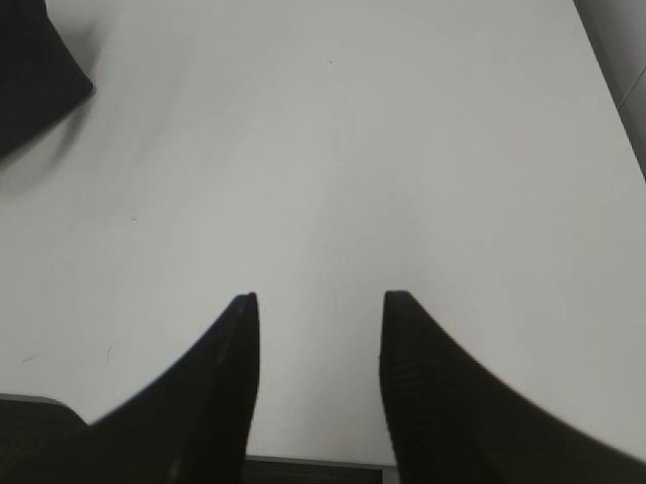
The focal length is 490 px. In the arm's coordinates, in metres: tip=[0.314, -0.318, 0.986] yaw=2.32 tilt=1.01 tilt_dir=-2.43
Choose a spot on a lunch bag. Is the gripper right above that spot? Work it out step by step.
Lunch bag: pixel (35, 72)
Going straight down, the gripper lands at: (298, 461)
Error right in the picture ≈ -0.217 m
Error up in the picture ≈ 0.286 m
Picture right, in the arm's axes = (cos(yaw), sin(yaw)) = (cos(2.32), sin(2.32)) = (-0.681, 0.732)
Picture up, in the arm's axes = (-sin(yaw), cos(yaw)) = (-0.732, -0.681)
Move = error right × picture right + error up × picture up = -0.217 × (-0.681, 0.732) + 0.286 × (-0.732, -0.681) = (-0.062, -0.354) m
New position = tip + move = (0.314, -0.318) + (-0.062, -0.354) = (0.252, -0.672) m
Distance to move = √((-0.062)² + (-0.354)²) = 0.359 m
Lined up (within 0.02 m)? 0.359 ≥ 0.02, so no
